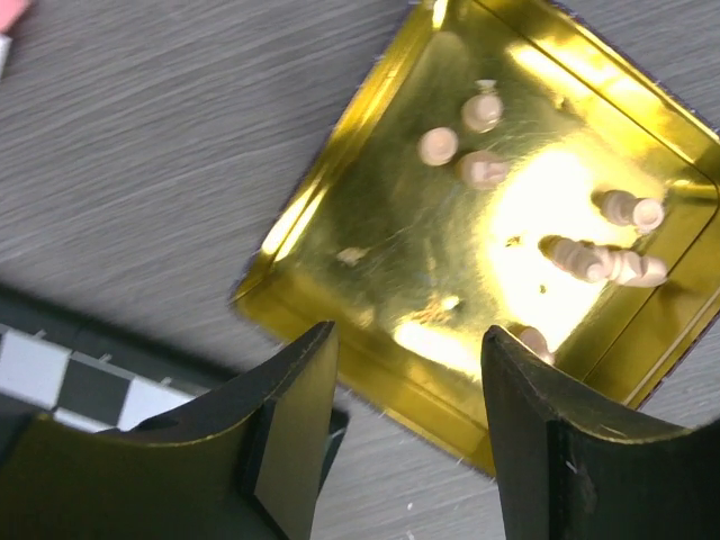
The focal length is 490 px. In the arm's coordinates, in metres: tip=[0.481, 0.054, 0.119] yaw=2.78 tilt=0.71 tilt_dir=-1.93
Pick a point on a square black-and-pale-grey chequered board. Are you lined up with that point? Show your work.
Square black-and-pale-grey chequered board: pixel (12, 371)
Spot straight below the gripper: (409, 280)
Gap right in the picture: about -0.199 m
Gap up in the picture: about -0.045 m
Picture right, in the arm's axes = (cos(yaw), sin(yaw)) = (cos(2.78), sin(2.78)) = (-0.935, 0.354)
Picture up, in the arm's axes = (-sin(yaw), cos(yaw)) = (-0.354, -0.935)
Move = gap right * picture right + gap up * picture up = -0.199 * (-0.935, 0.354) + (-0.045) * (-0.354, -0.935) = (0.202, -0.028) m
Target = tip + move = (0.481, 0.054) + (0.202, -0.028) = (0.683, 0.026) m
Length of the move = sqrt(0.202^2 + (-0.028)^2) = 0.204 m
Lined up (within 0.02 m)? 0.204 >= 0.02, so no
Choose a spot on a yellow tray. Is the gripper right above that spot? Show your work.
Yellow tray: pixel (399, 255)
Spot straight below the gripper: (409, 280)
Gap right in the picture: about -0.005 m
Gap up in the picture: about 0.012 m
Picture right, in the arm's axes = (cos(yaw), sin(yaw)) = (cos(2.78), sin(2.78)) = (-0.935, 0.354)
Picture up, in the arm's axes = (-sin(yaw), cos(yaw)) = (-0.354, -0.935)
Move = gap right * picture right + gap up * picture up = -0.005 * (-0.935, 0.354) + 0.012 * (-0.354, -0.935) = (0.000, -0.013) m
Target = tip + move = (0.481, 0.054) + (0.000, -0.013) = (0.481, 0.041) m
Length of the move = sqrt(0.000^2 + (-0.013)^2) = 0.013 m
Lined up (within 0.02 m)? 0.013 < 0.02, so yes
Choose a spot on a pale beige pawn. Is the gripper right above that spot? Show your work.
Pale beige pawn: pixel (440, 140)
Spot straight below the gripper: (409, 280)
Gap right in the picture: about 0.013 m
Gap up in the picture: about 0.064 m
Picture right, in the arm's axes = (cos(yaw), sin(yaw)) = (cos(2.78), sin(2.78)) = (-0.935, 0.354)
Picture up, in the arm's axes = (-sin(yaw), cos(yaw)) = (-0.354, -0.935)
Move = gap right * picture right + gap up * picture up = 0.013 * (-0.935, 0.354) + 0.064 * (-0.354, -0.935) = (-0.035, -0.055) m
Target = tip + move = (0.481, 0.054) + (-0.035, -0.055) = (0.446, -0.001) m
Length of the move = sqrt((-0.035)^2 + (-0.055)^2) = 0.065 m
Lined up (within 0.02 m)? 0.065 >= 0.02, so no
